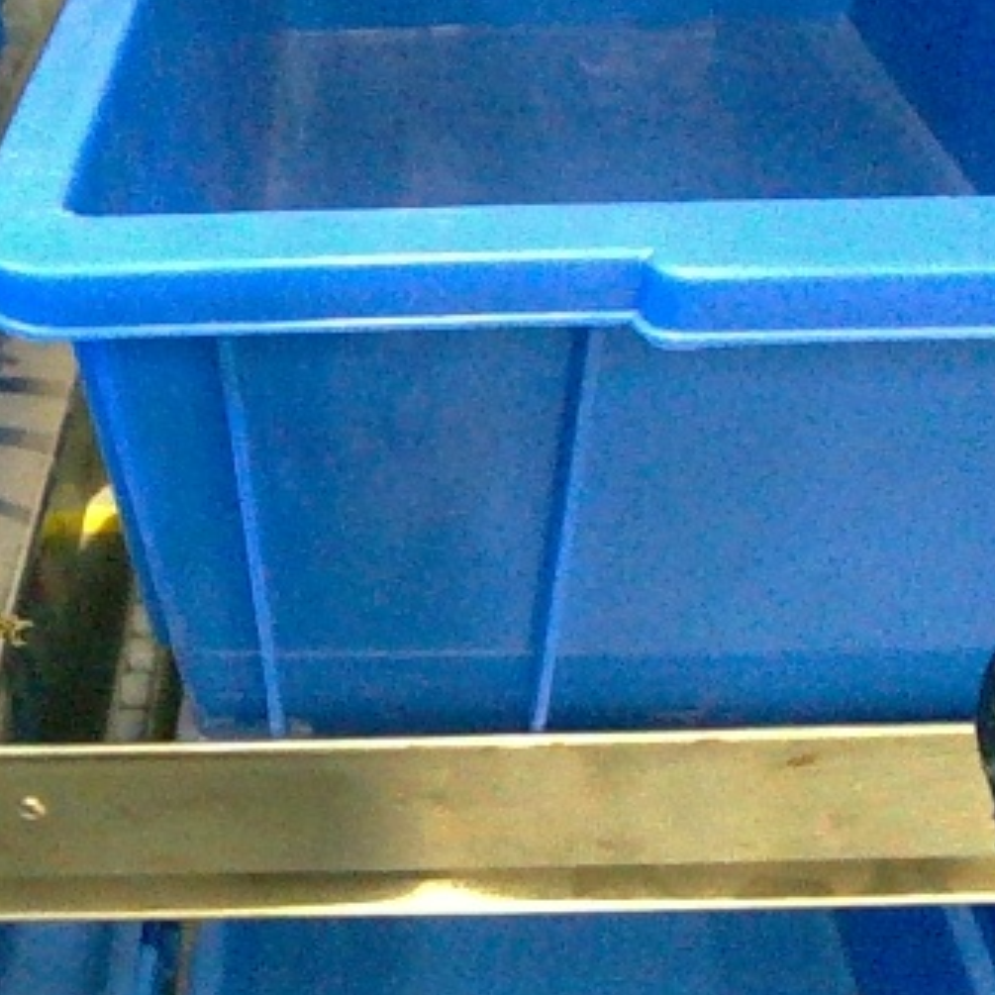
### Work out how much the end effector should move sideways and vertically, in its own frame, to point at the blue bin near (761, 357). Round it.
The gripper should go 6 cm right and 3 cm down.

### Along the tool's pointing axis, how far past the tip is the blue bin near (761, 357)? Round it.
11 cm from the fingertips.

